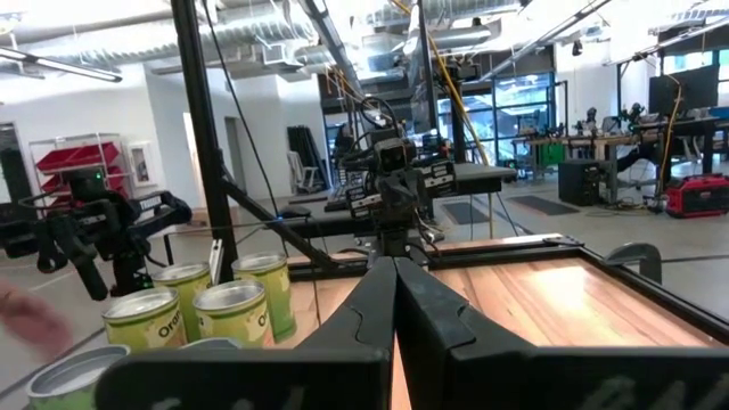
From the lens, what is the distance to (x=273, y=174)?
243.34 inches

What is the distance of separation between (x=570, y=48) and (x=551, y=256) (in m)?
6.294

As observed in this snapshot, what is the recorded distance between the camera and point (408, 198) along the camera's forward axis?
21.15 inches

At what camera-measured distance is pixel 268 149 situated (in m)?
6.118

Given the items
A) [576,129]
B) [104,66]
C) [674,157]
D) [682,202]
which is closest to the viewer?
[682,202]

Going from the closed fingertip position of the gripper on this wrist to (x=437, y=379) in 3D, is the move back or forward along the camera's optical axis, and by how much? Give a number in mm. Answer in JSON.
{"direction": "back", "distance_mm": 45}

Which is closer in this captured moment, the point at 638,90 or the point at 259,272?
the point at 259,272

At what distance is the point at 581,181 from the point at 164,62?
6.433 meters

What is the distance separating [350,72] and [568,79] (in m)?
3.478

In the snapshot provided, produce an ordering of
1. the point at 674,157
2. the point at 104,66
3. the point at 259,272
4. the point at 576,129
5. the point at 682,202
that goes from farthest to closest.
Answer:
the point at 576,129 → the point at 104,66 → the point at 674,157 → the point at 682,202 → the point at 259,272

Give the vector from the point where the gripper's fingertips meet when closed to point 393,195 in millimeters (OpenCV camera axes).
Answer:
(39, -37, 461)

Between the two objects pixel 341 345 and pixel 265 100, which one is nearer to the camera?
pixel 341 345

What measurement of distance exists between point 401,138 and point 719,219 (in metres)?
4.915

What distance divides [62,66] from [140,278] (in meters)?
5.726

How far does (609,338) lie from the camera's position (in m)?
0.455

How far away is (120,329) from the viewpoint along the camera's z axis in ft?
1.079

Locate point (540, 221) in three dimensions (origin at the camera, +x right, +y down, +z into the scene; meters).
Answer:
(2.239, 0.178, 4.597)

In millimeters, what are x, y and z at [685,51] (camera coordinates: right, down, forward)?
(4494, -2160, 5072)

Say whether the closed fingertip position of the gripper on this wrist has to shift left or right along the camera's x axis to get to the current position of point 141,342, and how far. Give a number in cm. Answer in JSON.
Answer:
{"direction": "left", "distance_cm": 21.2}

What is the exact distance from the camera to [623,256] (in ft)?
2.095

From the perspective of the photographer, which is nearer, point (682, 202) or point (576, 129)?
point (682, 202)

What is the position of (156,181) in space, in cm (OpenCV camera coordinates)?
(-313.7, -39.3, 561.1)

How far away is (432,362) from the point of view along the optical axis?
0.067 meters

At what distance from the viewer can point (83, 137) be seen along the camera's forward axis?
5425 mm

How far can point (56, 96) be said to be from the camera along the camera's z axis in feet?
17.457

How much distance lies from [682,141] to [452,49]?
3.231 m

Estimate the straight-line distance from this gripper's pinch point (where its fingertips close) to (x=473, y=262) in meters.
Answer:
0.698
